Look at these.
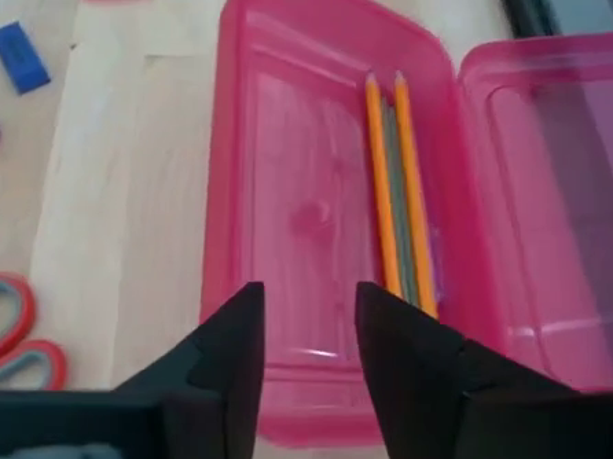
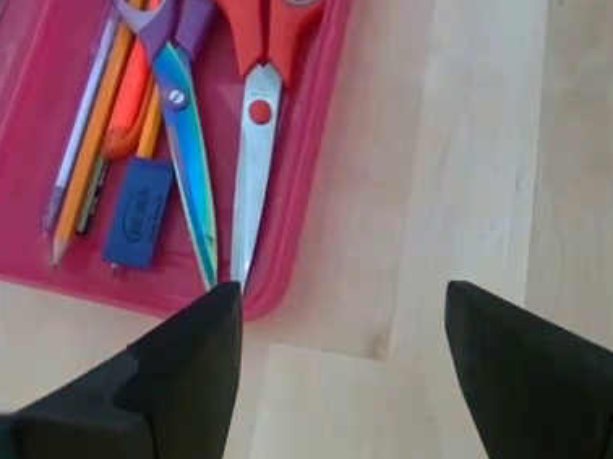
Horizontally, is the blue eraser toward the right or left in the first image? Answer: left
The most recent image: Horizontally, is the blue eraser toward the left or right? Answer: left
